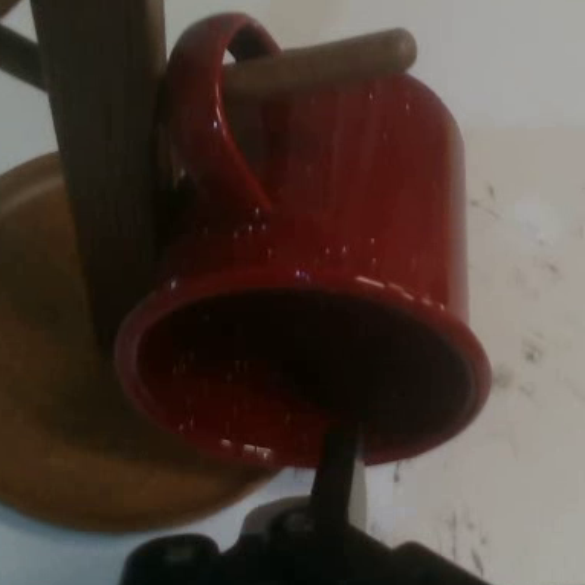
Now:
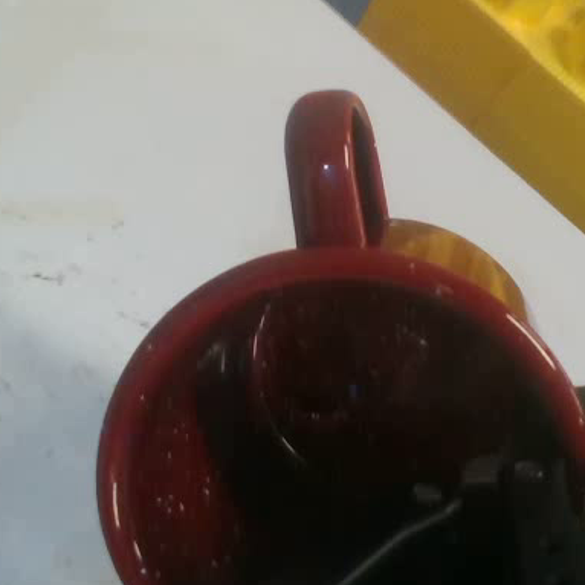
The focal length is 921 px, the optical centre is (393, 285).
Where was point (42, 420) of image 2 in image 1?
hidden
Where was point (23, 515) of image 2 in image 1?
hidden
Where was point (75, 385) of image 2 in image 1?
hidden
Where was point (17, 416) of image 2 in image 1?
hidden
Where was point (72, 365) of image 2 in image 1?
hidden
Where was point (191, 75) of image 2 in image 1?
out of view
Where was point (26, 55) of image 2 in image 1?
out of view
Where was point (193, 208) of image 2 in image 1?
[489, 84]
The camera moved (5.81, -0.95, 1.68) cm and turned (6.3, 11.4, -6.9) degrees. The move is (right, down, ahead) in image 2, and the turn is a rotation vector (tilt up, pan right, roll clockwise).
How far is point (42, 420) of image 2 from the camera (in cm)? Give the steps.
Same point in image 1: hidden, so can't triangulate
Estimated depth ~ 34.1 cm
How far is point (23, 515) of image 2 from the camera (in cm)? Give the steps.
Same point in image 1: hidden, so can't triangulate
Estimated depth ~ 32.0 cm
